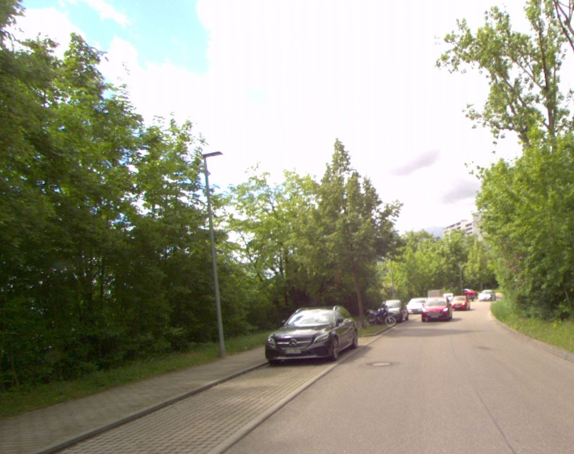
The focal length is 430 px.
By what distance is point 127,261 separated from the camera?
11.9 meters

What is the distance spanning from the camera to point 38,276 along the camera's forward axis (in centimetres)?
1003

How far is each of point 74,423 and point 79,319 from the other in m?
5.23

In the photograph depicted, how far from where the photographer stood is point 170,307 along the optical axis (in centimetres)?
1541

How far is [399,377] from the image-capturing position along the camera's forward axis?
871 cm

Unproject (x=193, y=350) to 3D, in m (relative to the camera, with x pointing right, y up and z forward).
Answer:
(-2.85, -4.01, 14.57)

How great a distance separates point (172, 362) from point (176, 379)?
8.43ft

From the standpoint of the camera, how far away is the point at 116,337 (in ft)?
39.2

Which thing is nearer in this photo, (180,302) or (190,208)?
(180,302)

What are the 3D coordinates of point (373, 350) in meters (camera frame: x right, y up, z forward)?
(2.88, -4.10, 13.82)

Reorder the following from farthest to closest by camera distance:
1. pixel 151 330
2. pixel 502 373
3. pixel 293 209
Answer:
pixel 293 209, pixel 151 330, pixel 502 373

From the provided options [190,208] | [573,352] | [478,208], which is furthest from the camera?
[478,208]

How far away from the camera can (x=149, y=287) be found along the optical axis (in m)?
12.7

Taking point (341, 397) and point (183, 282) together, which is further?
point (183, 282)

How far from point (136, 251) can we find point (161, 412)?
6.03 m

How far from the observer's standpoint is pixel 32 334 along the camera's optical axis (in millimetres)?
10863

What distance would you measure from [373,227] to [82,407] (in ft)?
44.0

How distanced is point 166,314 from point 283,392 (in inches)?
295

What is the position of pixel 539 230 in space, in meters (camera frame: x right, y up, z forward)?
(8.25, 0.06, 12.68)

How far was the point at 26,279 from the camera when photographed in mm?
10175

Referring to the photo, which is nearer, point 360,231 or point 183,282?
point 183,282

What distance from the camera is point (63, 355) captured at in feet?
38.3

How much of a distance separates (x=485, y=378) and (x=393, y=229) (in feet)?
41.0
